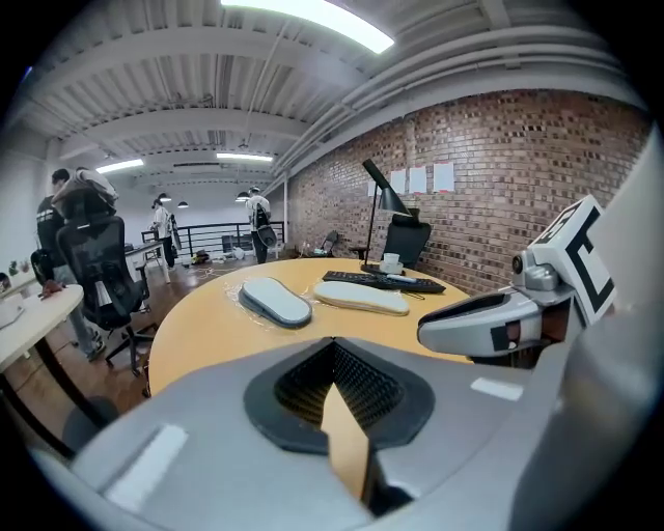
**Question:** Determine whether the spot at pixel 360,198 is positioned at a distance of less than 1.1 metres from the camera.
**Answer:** No.

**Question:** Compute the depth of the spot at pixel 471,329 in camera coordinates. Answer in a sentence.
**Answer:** The distance from the camera to the spot at pixel 471,329 is 0.09 metres.

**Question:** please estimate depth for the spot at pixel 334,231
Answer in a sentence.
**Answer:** The camera's distance to the spot at pixel 334,231 comes out to 2.84 metres.

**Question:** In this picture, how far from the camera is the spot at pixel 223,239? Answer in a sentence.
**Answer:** The range from the camera to the spot at pixel 223,239 is 3.94 metres.

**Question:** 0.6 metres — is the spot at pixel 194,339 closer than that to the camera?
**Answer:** Yes.

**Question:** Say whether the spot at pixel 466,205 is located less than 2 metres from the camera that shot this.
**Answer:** Yes.

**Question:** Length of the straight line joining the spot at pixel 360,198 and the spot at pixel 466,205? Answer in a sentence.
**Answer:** Measured in 3D, the distance from the spot at pixel 360,198 to the spot at pixel 466,205 is 1.47 metres.

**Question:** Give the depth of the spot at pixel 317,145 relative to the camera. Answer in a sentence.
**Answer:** In this image, the depth of the spot at pixel 317,145 is roughly 2.91 metres.

